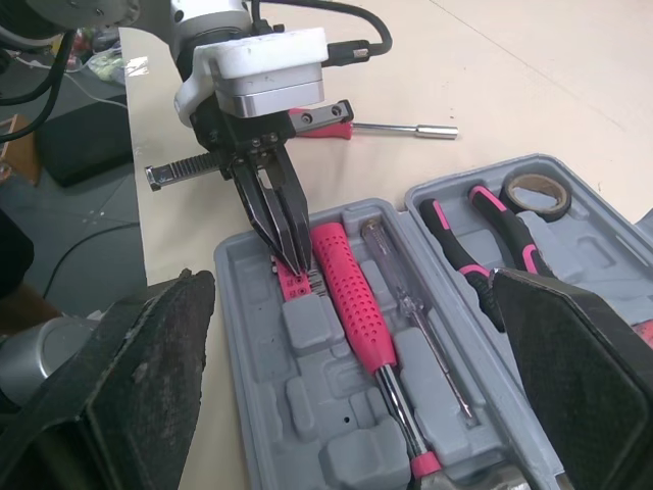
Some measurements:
**Question:** How far away does the surface at [261, 380] sit from the point where this was shot in centimeters? Tell me briefly.
**Answer:** Maybe 20.6 cm.

**Question:** which one closer to camera, the surface at [556, 216] or the surface at [220, 435]? Tell me briefly.
**Answer:** Pretty sure it's the surface at [220, 435].

**Question:** How far does the surface at [481, 388] lie from the point of view of this shot in centimeters? Tell me briefly.
**Answer:** About 18.6 cm.

**Question:** hey which is further back, the surface at [438, 457] or the surface at [253, 250]
Tell me briefly.
**Answer:** The surface at [253, 250] is farther.

**Question:** What's the depth to the surface at [478, 217] in centimeters? Tell me briefly.
**Answer:** Roughly 26.5 cm from the viewpoint.

**Question:** What is the direct line distance between the surface at [481, 388] and the surface at [556, 216] in centimeters? Tell me briefly.
**Answer:** About 13.4 cm.

**Question:** From the surface at [478, 217], how far is the surface at [253, 250] in centimeters? Tell me briefly.
**Answer:** Approximately 14.9 cm.

